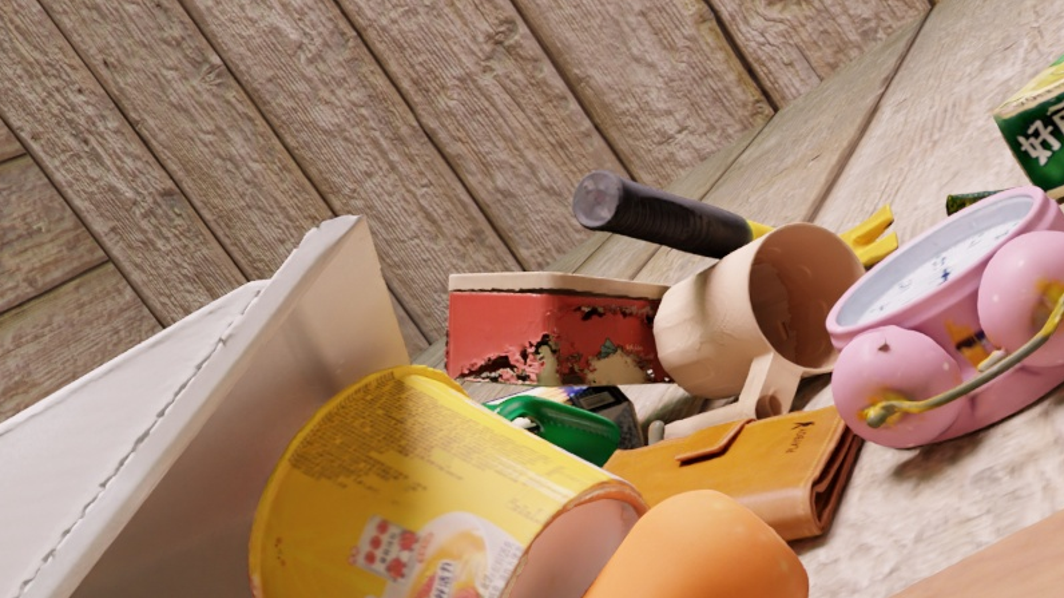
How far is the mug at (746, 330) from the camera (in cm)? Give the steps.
Opposite edges: (775, 228), (774, 415)
Actual size across the line of sight ≈ 10.7 cm
Size in pixels = sqrt((775 - 774)^2 + (415 - 228)^2) = 187 px
Focal length ≈ 1230 px
Depth = focal length * actual size / size in pixels = 1230 * 10.7 / 187 = 70.4 cm
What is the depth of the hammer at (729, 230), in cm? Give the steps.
Opposite edges: (571, 203), (897, 244)
Actual size across the line of sight ≈ 20.0 cm
Size in pixels = sqrt((897 - 571)^2 + (244 - 203)^2) = 329 px
Depth = focal length * actual size / size in pixels = 1230 * 20.0 / 329 = 74.8 cm
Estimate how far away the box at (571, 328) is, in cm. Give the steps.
Opposite edges: (448, 328), (653, 328)
Actual size across the line of sight ≈ 12.8 cm
Size in pixels = 653 - 448 = 205 px
Depth = focal length * actual size / size in pixels = 1230 * 12.8 / 205 = 76.8 cm
